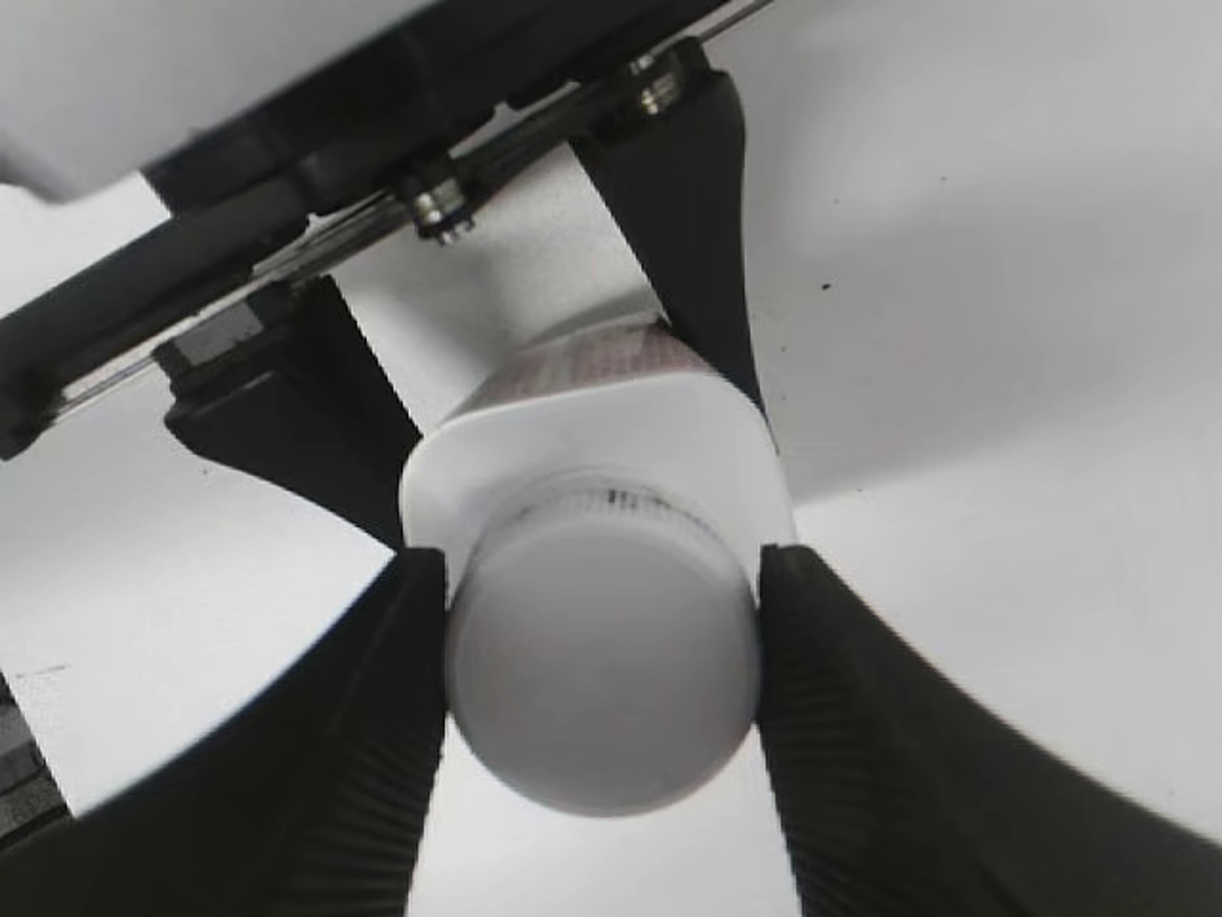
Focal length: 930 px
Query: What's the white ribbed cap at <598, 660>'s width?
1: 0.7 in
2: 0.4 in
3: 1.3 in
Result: 3
